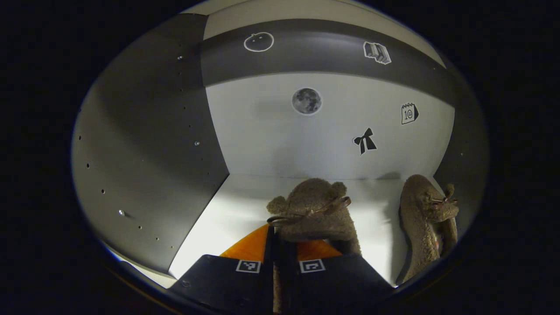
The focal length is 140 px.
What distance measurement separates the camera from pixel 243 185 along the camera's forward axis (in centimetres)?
25.2

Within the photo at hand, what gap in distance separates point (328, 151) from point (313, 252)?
16.0cm

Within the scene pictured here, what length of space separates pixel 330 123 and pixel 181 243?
0.943 ft

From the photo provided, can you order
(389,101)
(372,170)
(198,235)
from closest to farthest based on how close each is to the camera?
1. (389,101)
2. (198,235)
3. (372,170)

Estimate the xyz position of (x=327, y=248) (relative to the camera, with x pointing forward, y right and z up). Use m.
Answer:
(0.074, 0.033, -0.071)

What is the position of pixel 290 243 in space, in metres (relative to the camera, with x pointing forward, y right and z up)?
(0.088, 0.008, -0.074)

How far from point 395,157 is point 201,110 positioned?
1.077 feet

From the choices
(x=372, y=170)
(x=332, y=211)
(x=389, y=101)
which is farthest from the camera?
(x=372, y=170)

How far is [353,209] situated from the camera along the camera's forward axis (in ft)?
0.604

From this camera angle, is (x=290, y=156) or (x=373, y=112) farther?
(x=290, y=156)

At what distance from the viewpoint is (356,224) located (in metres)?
0.159

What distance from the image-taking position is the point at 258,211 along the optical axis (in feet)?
0.657

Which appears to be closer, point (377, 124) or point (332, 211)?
point (332, 211)

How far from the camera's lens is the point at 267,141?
20.6 cm

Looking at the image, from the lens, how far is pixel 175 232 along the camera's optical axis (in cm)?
12.2

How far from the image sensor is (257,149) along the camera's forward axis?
0.219 m

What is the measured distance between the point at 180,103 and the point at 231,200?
19.2cm

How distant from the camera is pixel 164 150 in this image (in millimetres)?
122

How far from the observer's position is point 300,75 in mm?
140

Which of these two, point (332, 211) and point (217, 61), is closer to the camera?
point (332, 211)

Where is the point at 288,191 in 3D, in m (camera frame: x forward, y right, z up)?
(0.231, 0.015, -0.064)

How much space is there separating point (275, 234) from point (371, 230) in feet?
0.468

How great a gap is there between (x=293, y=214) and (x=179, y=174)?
0.151 metres
